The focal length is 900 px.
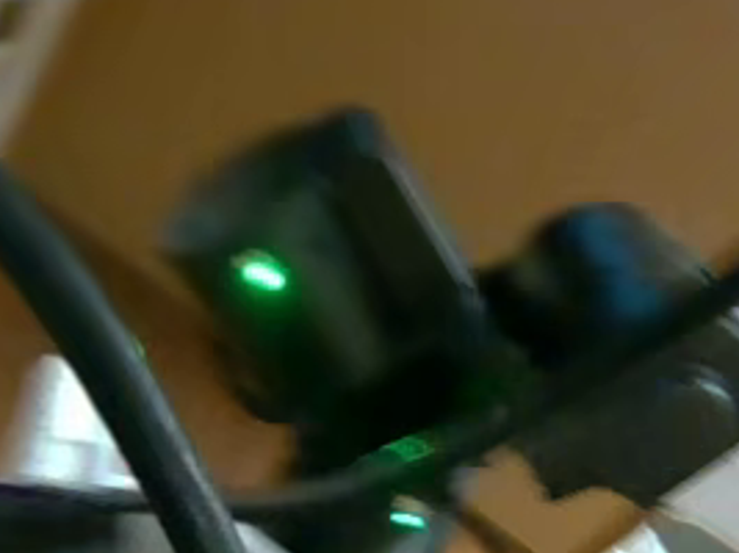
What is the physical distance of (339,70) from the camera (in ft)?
3.02

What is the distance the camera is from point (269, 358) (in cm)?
23.6

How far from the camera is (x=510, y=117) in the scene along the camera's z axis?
904 mm

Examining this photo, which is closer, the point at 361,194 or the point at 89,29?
the point at 361,194

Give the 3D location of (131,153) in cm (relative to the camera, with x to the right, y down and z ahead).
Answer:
(-26.5, -13.6, 99.4)

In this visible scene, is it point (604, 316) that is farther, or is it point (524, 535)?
point (524, 535)

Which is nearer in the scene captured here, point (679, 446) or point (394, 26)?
point (679, 446)

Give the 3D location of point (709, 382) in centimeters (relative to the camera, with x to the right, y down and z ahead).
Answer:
(8.7, 2.8, 23.5)

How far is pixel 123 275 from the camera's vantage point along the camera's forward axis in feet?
3.29

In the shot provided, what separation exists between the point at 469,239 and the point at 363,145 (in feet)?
2.41

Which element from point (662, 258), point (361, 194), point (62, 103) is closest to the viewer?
point (361, 194)

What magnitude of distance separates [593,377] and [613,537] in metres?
0.89

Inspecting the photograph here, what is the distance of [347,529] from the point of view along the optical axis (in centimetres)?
22.7

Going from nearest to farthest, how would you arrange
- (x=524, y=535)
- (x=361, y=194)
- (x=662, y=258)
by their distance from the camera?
(x=361, y=194), (x=662, y=258), (x=524, y=535)

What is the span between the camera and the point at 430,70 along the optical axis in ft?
2.96

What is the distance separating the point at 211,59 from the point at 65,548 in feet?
2.67

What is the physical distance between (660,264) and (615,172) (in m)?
0.67

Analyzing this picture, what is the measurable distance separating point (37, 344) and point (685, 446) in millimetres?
701

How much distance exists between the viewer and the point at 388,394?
247mm

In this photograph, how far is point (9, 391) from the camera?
0.76 metres

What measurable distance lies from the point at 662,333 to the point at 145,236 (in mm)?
863

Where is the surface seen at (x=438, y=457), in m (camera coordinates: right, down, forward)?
(0.018, 0.048, 0.239)

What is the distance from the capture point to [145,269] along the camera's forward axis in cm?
103.7
